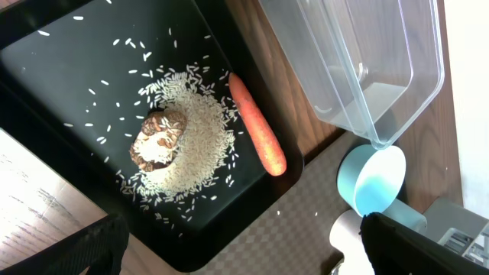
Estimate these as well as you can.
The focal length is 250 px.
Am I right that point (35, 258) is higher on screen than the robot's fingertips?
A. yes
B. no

B

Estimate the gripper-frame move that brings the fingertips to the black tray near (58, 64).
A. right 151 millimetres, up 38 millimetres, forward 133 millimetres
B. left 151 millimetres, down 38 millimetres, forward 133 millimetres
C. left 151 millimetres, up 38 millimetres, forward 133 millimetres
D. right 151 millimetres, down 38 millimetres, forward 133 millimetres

C

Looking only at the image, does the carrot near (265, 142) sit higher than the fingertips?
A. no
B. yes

B

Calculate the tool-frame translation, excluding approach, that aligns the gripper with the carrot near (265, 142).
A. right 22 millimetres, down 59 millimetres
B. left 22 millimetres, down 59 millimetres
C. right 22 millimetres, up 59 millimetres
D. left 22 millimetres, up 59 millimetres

A

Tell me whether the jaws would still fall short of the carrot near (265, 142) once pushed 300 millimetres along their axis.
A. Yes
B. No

B

